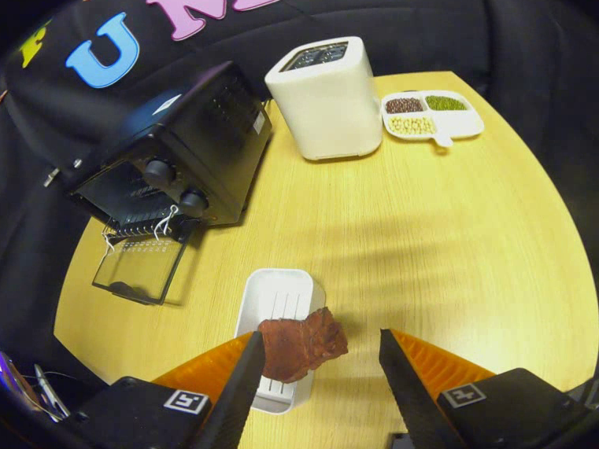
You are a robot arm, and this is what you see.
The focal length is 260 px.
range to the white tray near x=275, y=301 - 25.9 centimetres
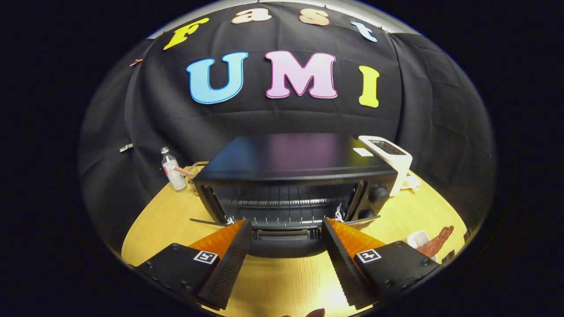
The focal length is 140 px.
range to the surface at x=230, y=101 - 58.1 centimetres
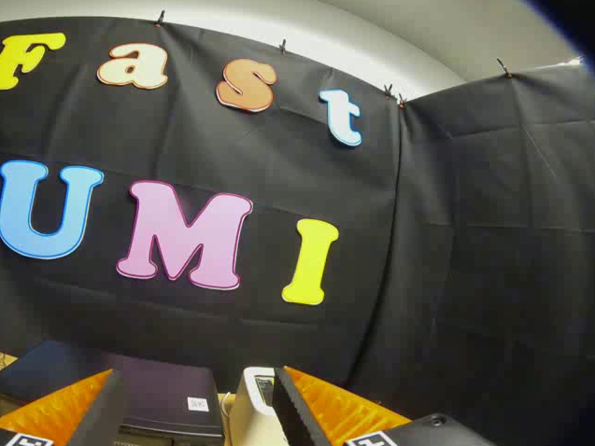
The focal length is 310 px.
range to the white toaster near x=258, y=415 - 40.5 centimetres
